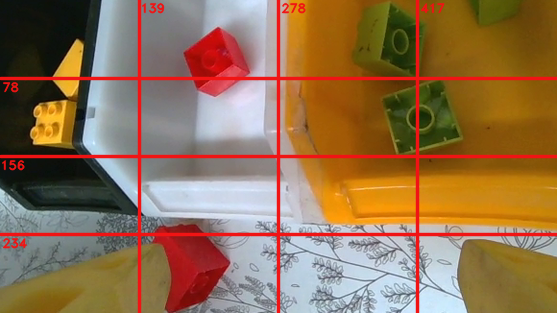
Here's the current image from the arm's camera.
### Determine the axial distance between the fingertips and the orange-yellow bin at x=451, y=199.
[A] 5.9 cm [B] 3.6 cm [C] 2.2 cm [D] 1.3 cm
A

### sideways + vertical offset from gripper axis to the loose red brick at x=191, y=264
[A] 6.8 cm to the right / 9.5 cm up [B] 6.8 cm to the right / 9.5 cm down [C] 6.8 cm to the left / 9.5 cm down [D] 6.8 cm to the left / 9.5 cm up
C

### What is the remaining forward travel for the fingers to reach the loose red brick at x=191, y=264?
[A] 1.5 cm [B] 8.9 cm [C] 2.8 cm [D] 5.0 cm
B

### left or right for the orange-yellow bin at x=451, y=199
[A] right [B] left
A

